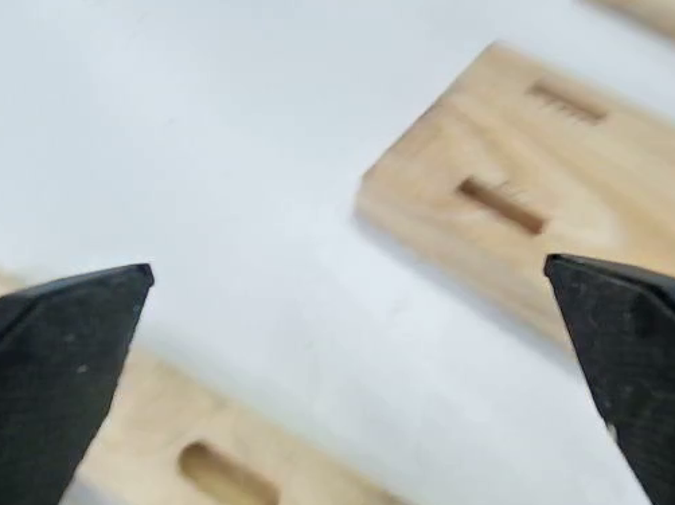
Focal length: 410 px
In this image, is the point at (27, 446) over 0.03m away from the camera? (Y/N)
Y

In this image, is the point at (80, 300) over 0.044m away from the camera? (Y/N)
Y

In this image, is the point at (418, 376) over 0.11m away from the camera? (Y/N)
Y

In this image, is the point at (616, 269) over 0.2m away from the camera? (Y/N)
N

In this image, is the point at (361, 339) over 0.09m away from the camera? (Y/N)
Y

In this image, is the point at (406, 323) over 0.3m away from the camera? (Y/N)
N

